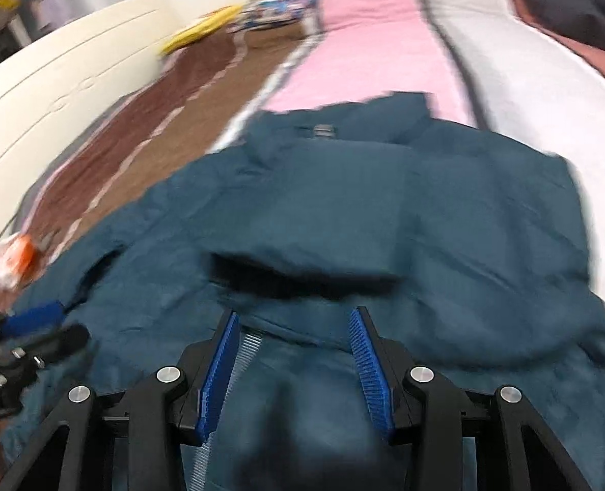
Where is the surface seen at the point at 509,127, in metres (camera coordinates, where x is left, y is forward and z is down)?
(-0.274, 0.322, -0.154)

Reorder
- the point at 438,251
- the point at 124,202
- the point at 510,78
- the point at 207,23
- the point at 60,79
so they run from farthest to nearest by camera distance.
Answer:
1. the point at 207,23
2. the point at 60,79
3. the point at 124,202
4. the point at 510,78
5. the point at 438,251

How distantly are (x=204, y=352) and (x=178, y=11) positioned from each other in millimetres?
1937

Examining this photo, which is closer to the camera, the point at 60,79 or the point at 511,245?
the point at 511,245

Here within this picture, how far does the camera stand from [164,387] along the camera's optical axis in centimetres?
7.0

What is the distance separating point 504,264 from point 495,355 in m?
0.059

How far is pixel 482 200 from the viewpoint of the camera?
0.646ft

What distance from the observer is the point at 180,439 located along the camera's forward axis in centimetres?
6.3

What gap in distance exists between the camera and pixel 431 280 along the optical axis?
0.178 meters

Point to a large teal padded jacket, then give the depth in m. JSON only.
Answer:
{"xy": [476, 232], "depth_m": 0.185}

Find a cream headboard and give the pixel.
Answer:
(19, 110)

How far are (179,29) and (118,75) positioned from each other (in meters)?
0.540

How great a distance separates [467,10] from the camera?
68.6 centimetres

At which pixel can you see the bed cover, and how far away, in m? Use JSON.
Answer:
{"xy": [374, 44], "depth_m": 0.662}

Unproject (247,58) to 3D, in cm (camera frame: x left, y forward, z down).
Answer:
(19.4, 95.3, -66.8)

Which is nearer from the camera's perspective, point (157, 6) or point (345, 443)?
point (345, 443)

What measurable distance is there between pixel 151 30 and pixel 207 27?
1.341 ft

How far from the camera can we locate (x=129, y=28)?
3.513ft

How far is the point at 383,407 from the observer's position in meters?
0.071

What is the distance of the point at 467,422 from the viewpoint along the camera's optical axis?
63mm
